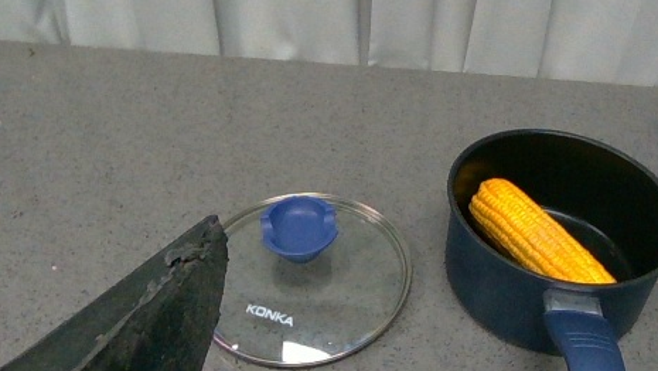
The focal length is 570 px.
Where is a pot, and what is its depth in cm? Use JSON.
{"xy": [609, 201], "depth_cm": 47.1}
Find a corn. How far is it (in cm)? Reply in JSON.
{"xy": [511, 217], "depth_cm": 43.1}
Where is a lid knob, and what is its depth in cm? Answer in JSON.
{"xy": [300, 223], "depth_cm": 42.2}
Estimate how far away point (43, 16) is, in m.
0.734
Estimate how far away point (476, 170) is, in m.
0.461
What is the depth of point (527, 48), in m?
0.718
